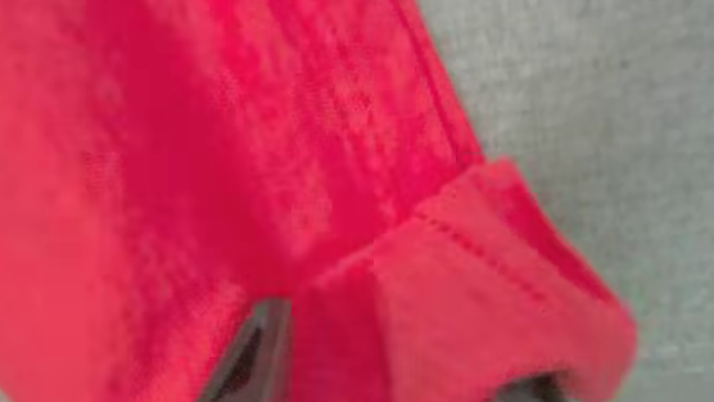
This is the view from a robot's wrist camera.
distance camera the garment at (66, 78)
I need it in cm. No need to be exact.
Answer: Close to 11 cm.
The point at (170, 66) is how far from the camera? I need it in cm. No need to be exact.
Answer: About 12 cm from the camera.
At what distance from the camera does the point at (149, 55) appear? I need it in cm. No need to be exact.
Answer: Looks like 12 cm.
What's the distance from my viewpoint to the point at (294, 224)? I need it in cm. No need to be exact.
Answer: I'd say 12 cm.
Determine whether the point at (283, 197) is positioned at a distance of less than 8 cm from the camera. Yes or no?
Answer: No
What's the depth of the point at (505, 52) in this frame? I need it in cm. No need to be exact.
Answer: Around 12 cm.
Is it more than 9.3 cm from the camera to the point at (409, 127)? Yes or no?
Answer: Yes
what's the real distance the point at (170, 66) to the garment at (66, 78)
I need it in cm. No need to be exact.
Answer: Around 2 cm.
